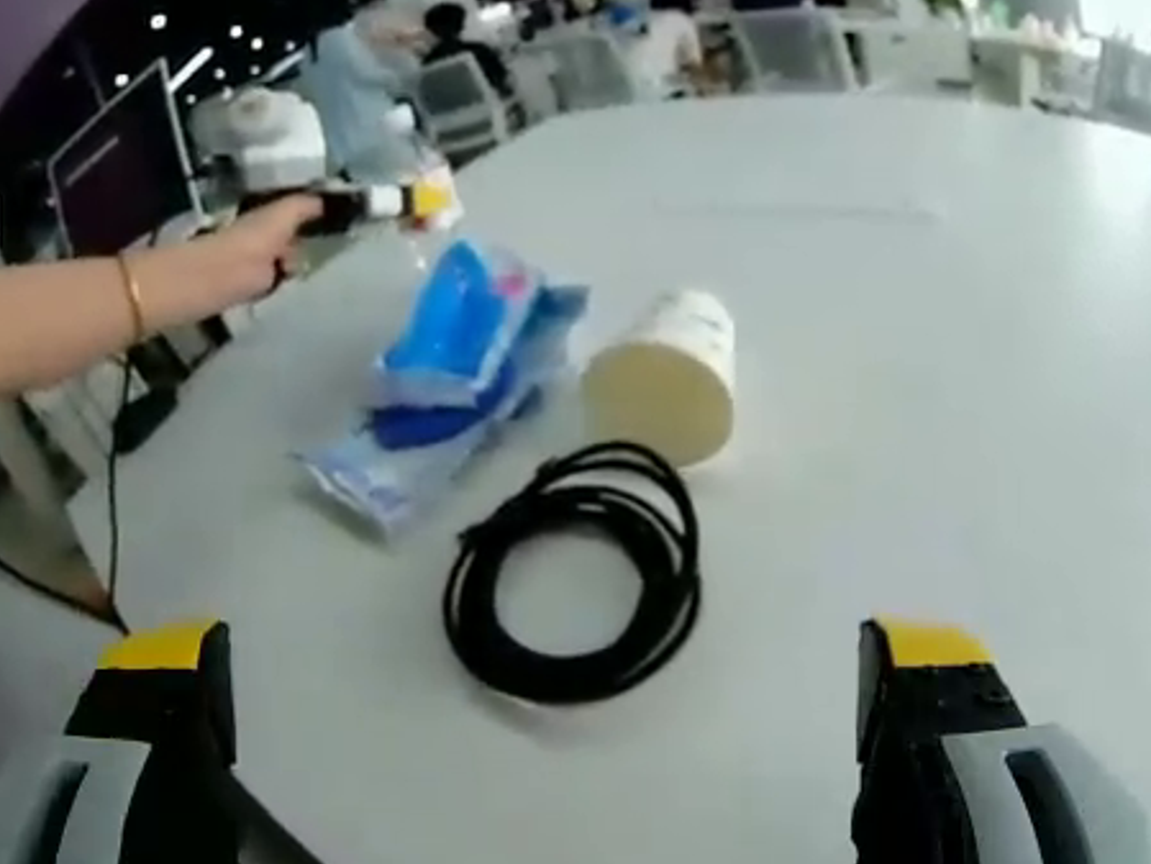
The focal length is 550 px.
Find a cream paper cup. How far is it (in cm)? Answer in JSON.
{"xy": [665, 375], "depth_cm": 23.0}
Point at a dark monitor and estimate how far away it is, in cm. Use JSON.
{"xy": [114, 167], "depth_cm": 55.6}
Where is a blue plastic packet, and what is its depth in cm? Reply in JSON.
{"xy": [442, 365], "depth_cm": 33.5}
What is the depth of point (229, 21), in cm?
376.2
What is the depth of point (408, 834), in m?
0.148
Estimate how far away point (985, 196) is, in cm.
37.7
